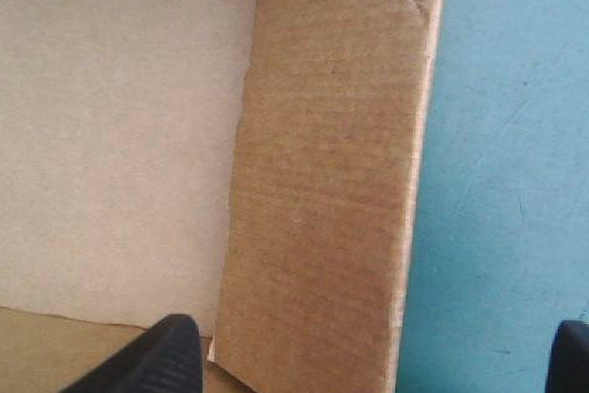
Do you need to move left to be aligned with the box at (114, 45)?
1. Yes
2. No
1
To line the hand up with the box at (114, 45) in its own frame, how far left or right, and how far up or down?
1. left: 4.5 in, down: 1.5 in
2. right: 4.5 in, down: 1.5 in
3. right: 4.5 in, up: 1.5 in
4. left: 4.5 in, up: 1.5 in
4
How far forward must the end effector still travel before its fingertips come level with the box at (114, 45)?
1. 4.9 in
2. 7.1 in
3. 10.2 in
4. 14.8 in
2
